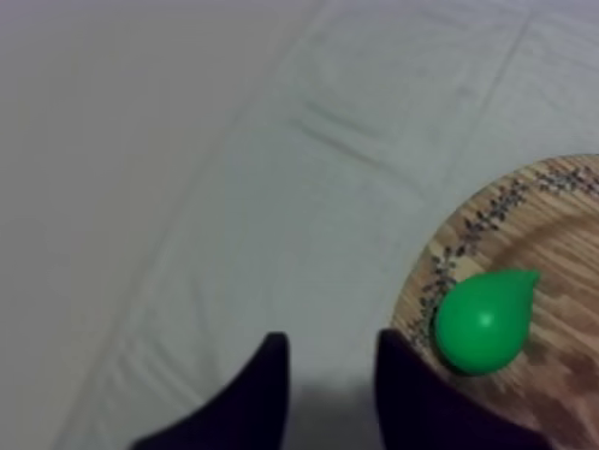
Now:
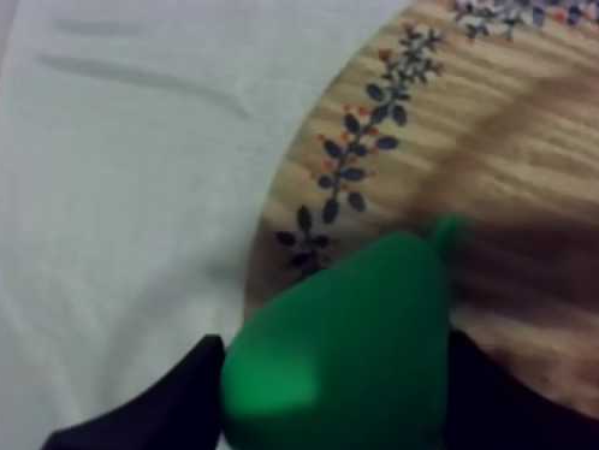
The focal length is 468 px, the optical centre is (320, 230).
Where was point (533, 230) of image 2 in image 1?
[549, 281]
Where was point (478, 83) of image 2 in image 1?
[538, 211]
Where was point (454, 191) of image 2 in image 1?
[517, 256]
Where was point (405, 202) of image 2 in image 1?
[495, 256]
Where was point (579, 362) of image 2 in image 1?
[560, 352]
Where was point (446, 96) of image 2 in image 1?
[523, 213]
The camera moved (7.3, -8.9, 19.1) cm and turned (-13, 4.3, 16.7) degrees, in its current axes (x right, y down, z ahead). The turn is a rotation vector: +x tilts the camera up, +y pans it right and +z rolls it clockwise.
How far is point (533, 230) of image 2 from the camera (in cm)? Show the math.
Match in image 1: (549, 281)
Lens distortion: too large to triangulate
Estimated depth ≈ 16.6 cm
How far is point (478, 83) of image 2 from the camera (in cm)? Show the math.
Match in image 1: (538, 211)
Lens distortion: too large to triangulate
Estimated depth ≈ 16.5 cm
